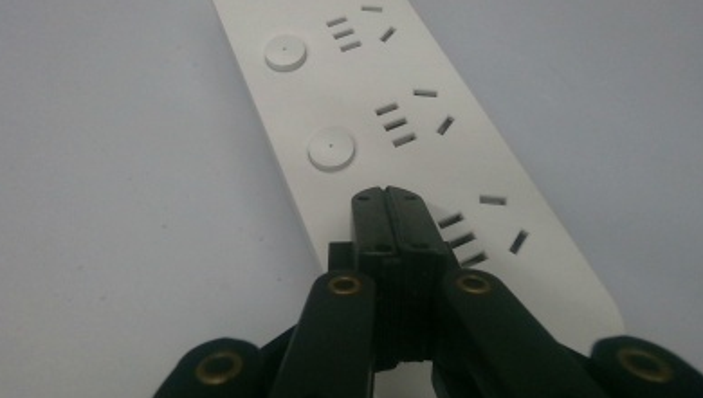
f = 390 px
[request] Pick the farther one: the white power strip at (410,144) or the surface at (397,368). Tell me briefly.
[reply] The white power strip at (410,144) is farther.
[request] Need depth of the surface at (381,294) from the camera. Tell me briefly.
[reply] I'd estimate 7.5 centimetres.
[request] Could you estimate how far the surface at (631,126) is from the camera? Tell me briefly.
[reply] Roughly 16.0 centimetres.
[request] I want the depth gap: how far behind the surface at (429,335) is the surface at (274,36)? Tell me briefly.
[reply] The surface at (274,36) is farther by 6.2 centimetres.
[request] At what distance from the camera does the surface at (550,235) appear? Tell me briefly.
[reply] The surface at (550,235) sits about 10.9 centimetres away.
